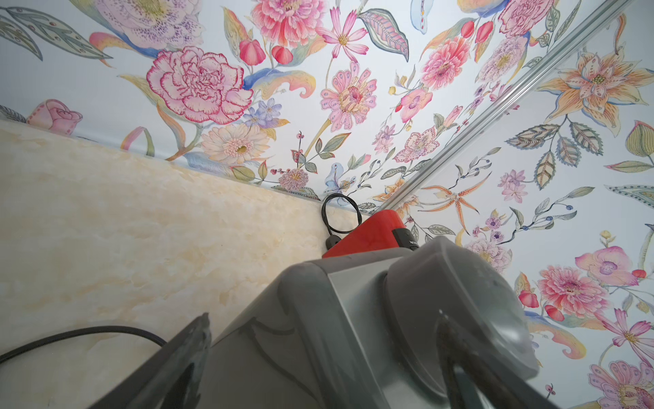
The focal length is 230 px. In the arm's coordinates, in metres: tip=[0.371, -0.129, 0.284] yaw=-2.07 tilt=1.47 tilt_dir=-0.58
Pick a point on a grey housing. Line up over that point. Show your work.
Grey housing: pixel (318, 336)
Going straight down, the gripper lands at: (311, 339)
Error right in the image ≈ 0.003 m
Error up in the image ≈ 0.001 m
Image right, in the arm's axes = (cos(yaw), sin(yaw)) = (cos(-2.07), sin(-2.07)) = (-0.479, -0.878)
Image up, in the arm's axes = (-sin(yaw), cos(yaw)) = (0.878, -0.479)
Move = error right · image right + error up · image up = 0.003 · (-0.479, -0.878) + 0.001 · (0.878, -0.479) = (-0.001, -0.003) m
New position = tip + move = (0.371, -0.129) + (-0.001, -0.003) = (0.370, -0.132) m
Length of the move = √((-0.001)² + (-0.003)²) = 0.003 m
Lined up before the move (within 0.02 m)? 0.003 < 0.02, so yes
